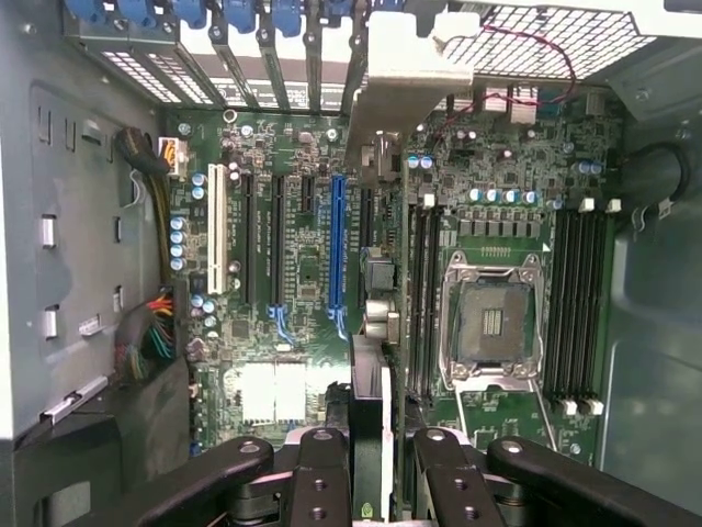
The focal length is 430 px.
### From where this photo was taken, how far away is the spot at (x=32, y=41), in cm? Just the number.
16.4

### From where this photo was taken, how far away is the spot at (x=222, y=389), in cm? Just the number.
30.8

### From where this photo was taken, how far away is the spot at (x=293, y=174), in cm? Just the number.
29.9

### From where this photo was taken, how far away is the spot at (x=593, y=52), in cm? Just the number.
22.4

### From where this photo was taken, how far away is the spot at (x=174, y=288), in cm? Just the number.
28.1

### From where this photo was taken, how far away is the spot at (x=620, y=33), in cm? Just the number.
19.8

